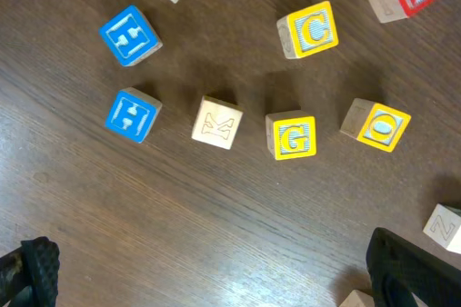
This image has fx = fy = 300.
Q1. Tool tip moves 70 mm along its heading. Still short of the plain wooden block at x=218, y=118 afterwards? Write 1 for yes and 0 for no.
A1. 1

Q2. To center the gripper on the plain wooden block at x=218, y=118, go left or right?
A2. right

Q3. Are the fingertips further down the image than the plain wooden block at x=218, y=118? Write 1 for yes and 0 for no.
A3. 1

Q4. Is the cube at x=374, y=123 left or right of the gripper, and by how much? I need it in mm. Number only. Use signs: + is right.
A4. +126

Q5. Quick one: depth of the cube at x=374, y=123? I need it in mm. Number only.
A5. 216

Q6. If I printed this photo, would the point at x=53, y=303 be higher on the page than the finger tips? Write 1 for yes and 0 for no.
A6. 0

